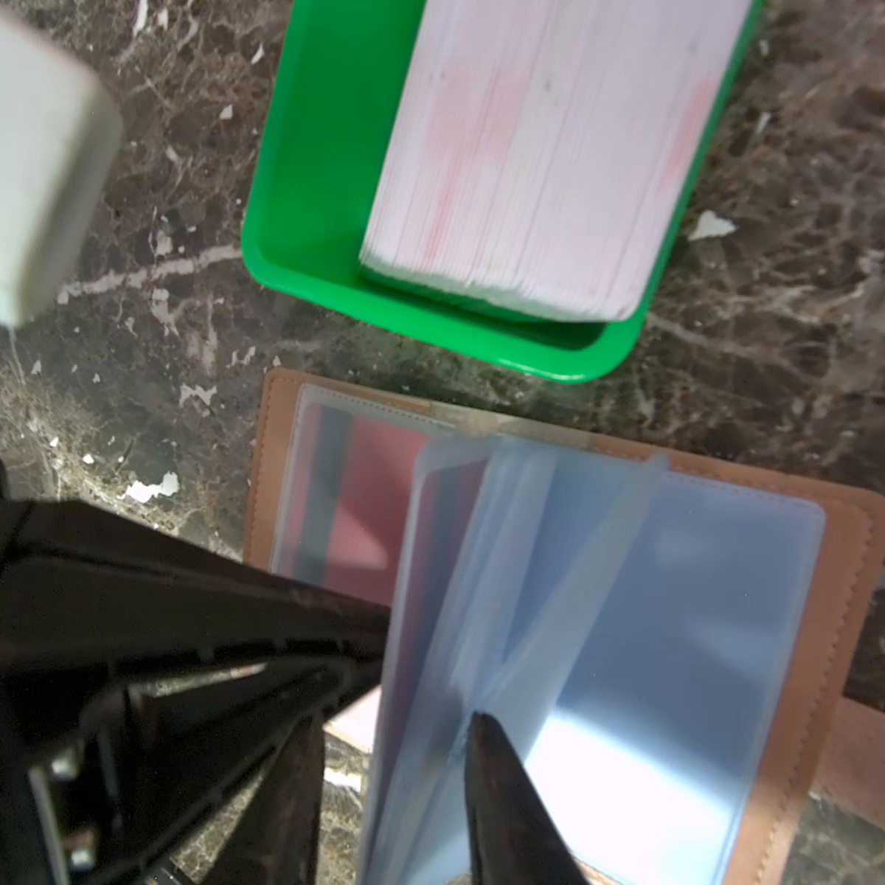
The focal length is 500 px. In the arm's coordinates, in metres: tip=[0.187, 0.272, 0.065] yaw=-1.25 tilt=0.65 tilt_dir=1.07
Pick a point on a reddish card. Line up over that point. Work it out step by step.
Reddish card: at (353, 521)
Where the gripper would land: (391, 738)
Error right in the image ≈ -0.041 m
Error up in the image ≈ 0.031 m
Image right, in the arm's axes = (cos(yaw), sin(yaw)) = (cos(-1.25), sin(-1.25)) = (0.315, -0.949)
Image up, in the arm's axes = (-sin(yaw), cos(yaw)) = (0.949, 0.315)
Move = error right · image right + error up · image up = -0.041 · (0.315, -0.949) + 0.031 · (0.949, 0.315) = (0.017, 0.049) m
New position = tip + move = (0.187, 0.272) + (0.017, 0.049) = (0.204, 0.321) m
Distance to move = √(0.017² + 0.049²) = 0.052 m
Lined up already (within 0.02 m)? 0.052 ≥ 0.02, so no
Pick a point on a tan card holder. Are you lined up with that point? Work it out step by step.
Tan card holder: at (851, 583)
Where the gripper would land: (391, 738)
Error right in the image ≈ 0.083 m
Error up in the image ≈ 0.026 m
Image right, in the arm's axes = (cos(yaw), sin(yaw)) = (cos(-1.25), sin(-1.25)) = (0.315, -0.949)
Image up, in the arm's axes = (-sin(yaw), cos(yaw)) = (0.949, 0.315)
Move = error right · image right + error up · image up = 0.083 · (0.315, -0.949) + 0.026 · (0.949, 0.315) = (0.051, -0.071) m
New position = tip + move = (0.187, 0.272) + (0.051, -0.071) = (0.238, 0.201) m
Distance to move = √(0.051² + (-0.071)²) = 0.087 m
Lined up (within 0.02 m)? 0.087 ≥ 0.02, so no
